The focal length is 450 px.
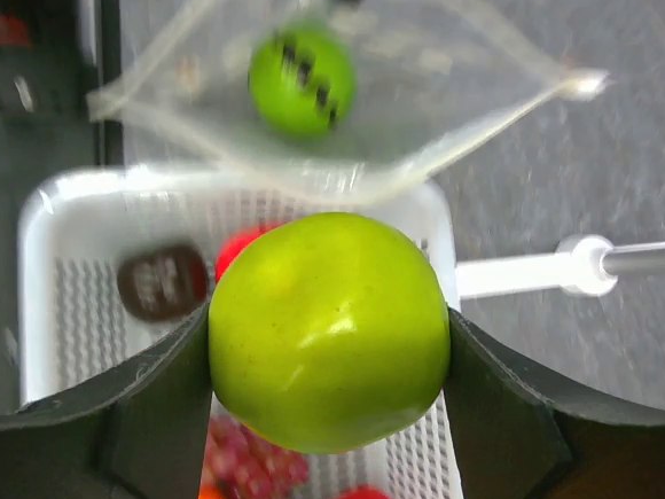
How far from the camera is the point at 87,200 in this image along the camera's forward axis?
0.871 feet

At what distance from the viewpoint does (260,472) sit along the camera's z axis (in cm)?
32.2

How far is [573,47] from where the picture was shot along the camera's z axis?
18.64 inches

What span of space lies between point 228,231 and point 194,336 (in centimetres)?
23.0

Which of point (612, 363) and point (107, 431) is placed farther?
point (612, 363)

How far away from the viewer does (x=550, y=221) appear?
450 mm

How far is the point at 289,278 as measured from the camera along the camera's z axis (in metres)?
0.116

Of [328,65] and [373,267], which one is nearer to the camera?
[373,267]

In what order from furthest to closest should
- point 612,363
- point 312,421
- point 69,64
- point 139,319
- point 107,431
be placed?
point 612,363 > point 69,64 > point 139,319 > point 312,421 > point 107,431

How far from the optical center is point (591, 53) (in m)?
0.478

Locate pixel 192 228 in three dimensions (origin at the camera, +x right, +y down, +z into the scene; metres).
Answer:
(-0.102, -0.015, 0.329)

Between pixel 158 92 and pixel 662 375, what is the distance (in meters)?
0.568

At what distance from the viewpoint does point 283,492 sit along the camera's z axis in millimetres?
333

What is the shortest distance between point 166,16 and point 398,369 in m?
0.390

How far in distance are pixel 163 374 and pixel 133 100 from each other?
0.344 metres

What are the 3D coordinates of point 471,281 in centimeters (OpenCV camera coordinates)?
(12.6, 2.9, 40.4)

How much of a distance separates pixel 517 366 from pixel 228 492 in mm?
294

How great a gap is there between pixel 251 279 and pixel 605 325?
45.6cm

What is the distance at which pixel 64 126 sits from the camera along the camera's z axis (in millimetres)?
359

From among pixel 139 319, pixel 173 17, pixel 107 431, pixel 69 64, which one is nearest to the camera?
pixel 107 431

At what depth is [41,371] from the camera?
0.817 feet

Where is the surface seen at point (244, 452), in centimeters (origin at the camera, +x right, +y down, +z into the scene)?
(-6.3, 14.7, 32.1)

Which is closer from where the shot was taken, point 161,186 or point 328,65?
point 161,186
